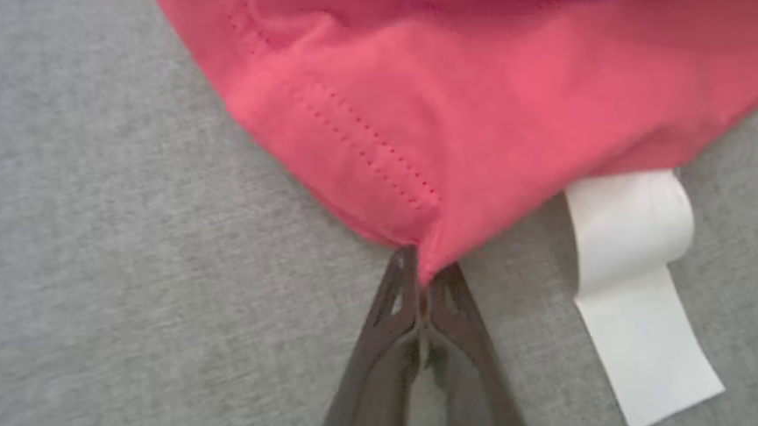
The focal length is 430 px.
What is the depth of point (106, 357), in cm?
9.5
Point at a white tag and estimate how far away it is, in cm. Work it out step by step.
Position in the image: (634, 281)
Opposite edges: (619, 176), (662, 419)
Apparent size = sqrt((662 - 619)^2 + (419 - 176)^2) = 247 px
True size: about 5.9 cm
Distance = focal length * true size / apparent size = 430 * 5.9 / 247 = 10.3 cm
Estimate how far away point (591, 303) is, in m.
0.10
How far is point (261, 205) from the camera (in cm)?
10.5
